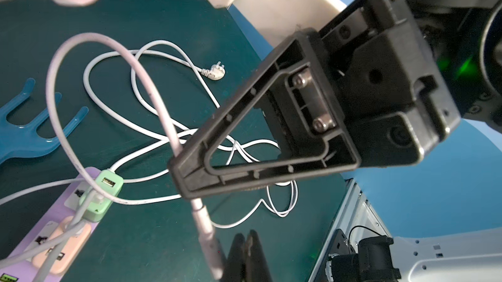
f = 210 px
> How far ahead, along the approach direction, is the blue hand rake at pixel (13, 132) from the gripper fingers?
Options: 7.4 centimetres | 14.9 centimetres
14.9 centimetres
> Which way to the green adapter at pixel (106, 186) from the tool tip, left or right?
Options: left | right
left
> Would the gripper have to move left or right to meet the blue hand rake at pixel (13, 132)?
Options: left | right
left
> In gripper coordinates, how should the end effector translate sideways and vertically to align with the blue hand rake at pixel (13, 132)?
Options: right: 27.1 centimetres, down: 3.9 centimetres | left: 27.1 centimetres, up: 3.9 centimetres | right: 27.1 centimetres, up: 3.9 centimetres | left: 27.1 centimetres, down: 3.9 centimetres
left: 27.1 centimetres, down: 3.9 centimetres
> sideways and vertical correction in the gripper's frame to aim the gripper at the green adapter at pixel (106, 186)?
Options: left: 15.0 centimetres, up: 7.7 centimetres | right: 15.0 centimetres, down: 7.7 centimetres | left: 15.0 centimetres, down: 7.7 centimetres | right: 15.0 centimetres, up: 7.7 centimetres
left: 15.0 centimetres, down: 7.7 centimetres
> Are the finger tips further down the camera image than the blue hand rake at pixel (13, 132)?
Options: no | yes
yes
